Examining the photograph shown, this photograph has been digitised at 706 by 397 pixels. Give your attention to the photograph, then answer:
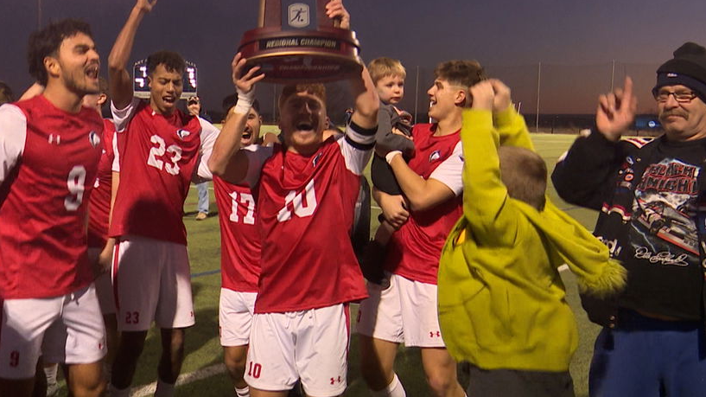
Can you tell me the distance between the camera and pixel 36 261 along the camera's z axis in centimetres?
315

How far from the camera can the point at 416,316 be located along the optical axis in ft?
13.2

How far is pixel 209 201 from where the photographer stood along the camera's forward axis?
1713cm

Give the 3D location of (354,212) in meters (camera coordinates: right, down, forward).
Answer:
(0.01, 0.08, 3.86)

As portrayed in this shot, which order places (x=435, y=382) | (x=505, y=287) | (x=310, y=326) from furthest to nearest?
(x=435, y=382)
(x=310, y=326)
(x=505, y=287)

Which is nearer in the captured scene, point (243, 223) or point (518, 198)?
point (518, 198)

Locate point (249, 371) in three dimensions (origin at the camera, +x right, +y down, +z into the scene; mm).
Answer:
(-498, 826, 3165)

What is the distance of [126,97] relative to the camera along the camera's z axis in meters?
4.33

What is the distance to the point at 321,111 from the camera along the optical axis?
3.30 metres

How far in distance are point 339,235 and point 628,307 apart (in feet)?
4.43

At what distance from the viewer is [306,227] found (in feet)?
10.6

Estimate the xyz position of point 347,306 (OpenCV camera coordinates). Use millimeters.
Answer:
(-28, 541, 3334)

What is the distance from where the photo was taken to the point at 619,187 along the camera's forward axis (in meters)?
3.22

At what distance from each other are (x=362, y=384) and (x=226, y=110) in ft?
8.25

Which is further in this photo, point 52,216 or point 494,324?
point 52,216

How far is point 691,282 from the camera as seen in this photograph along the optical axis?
290cm

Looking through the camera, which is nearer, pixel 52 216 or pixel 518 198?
pixel 518 198

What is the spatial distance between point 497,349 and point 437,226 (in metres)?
1.52

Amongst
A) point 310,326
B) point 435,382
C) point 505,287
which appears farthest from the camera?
point 435,382

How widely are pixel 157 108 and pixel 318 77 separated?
77.7 inches

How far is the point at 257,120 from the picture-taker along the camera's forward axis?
454cm

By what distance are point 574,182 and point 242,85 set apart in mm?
1742

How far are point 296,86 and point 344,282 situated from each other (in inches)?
39.1
